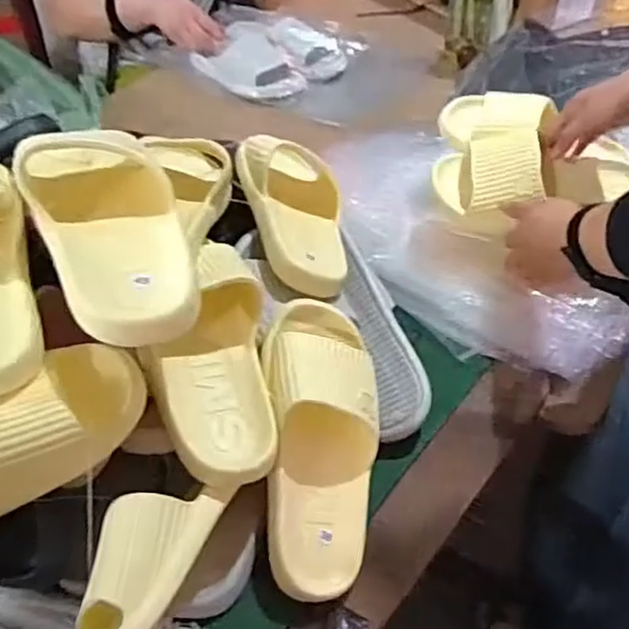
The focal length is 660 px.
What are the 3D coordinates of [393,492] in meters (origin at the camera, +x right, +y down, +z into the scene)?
(0.073, 0.165, 0.589)

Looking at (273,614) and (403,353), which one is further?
(403,353)

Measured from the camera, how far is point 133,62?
1.551 m

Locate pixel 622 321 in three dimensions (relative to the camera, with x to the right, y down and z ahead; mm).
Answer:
(349, 10, 735)

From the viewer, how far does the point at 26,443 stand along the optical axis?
0.441m

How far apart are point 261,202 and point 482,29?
2.498ft

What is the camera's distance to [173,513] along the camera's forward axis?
46.1 centimetres

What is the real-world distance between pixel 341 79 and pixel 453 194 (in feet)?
1.694

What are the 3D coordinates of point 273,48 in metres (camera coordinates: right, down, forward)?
(-0.066, -0.453, 1.266)

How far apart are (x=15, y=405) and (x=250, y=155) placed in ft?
1.255

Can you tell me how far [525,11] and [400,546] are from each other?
3.514 feet

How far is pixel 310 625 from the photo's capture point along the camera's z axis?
50.1 cm

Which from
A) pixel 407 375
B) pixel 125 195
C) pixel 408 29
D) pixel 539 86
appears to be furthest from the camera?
pixel 408 29

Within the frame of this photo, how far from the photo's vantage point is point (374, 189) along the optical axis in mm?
880

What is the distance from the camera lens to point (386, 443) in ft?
1.998

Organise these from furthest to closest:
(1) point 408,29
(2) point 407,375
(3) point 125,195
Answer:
(1) point 408,29 → (2) point 407,375 → (3) point 125,195

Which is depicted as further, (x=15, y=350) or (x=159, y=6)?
(x=159, y=6)

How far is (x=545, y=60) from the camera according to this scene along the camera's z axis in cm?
98.8

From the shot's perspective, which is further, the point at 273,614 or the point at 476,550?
the point at 476,550

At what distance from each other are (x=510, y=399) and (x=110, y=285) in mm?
407

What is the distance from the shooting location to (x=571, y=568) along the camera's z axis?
0.842 metres

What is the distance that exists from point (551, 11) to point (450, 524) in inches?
42.03

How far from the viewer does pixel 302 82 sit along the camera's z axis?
3.930 feet
